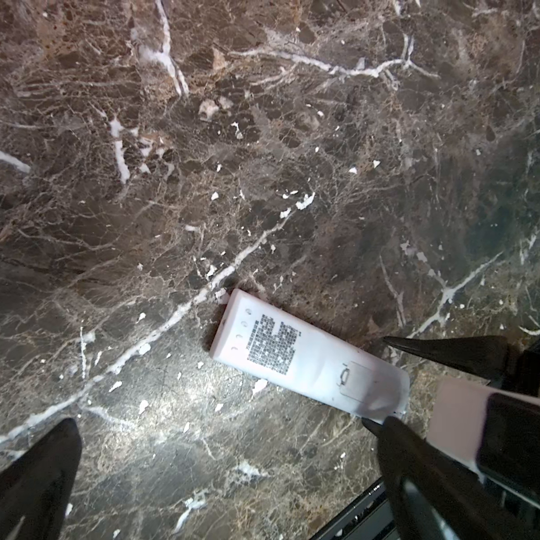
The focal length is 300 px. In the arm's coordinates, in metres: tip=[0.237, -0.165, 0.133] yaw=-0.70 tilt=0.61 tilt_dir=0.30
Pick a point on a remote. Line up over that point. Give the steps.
Remote: at (267, 342)
Where the gripper would land: (159, 347)
Gap right in the picture: about 0.074 m
Gap up in the picture: about 0.001 m
Picture right, in the arm's axes = (cos(yaw), sin(yaw)) = (cos(-0.70), sin(-0.70)) = (0.765, -0.644)
Picture up, in the arm's axes = (-sin(yaw), cos(yaw)) = (0.644, 0.765)
Move = gap right * picture right + gap up * picture up = 0.074 * (0.765, -0.644) + 0.001 * (0.644, 0.765) = (0.057, -0.047) m
Target = tip + move = (0.237, -0.165) + (0.057, -0.047) = (0.294, -0.212) m
Length of the move = sqrt(0.057^2 + (-0.047)^2) = 0.074 m
Lined up before the move (within 0.02 m)? 0.074 >= 0.02, so no
